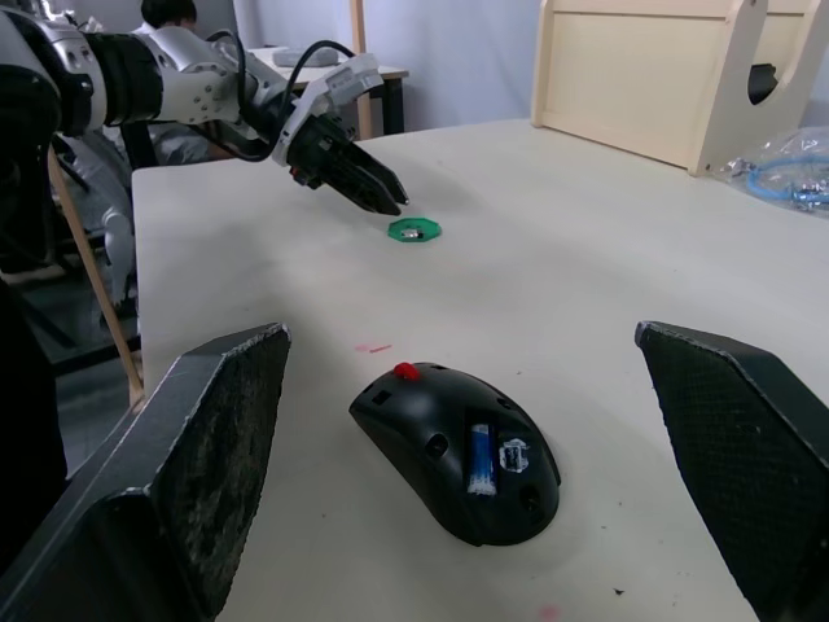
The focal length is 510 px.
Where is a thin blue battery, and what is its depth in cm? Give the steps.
Position in the image: (481, 459)
Edge pixels: (482, 424), (482, 494)
Size in the image = 494 − 424 = 70 px
Actual size ≈ 3.0 cm
Distance = focal length × actual size / size in the image = 510 × 3.0 / 70 = 21.9 cm
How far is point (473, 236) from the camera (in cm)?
44.7
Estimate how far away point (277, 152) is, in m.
0.423
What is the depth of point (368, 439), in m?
0.253
